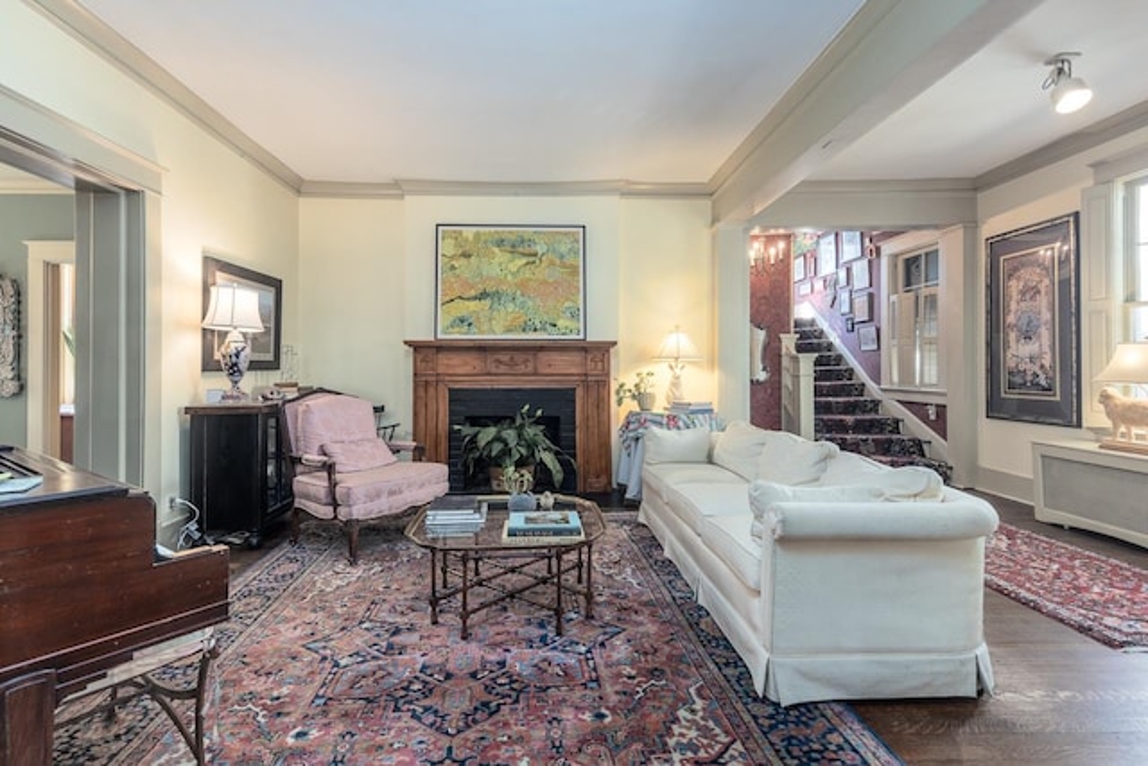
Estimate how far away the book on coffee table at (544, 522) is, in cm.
262.7
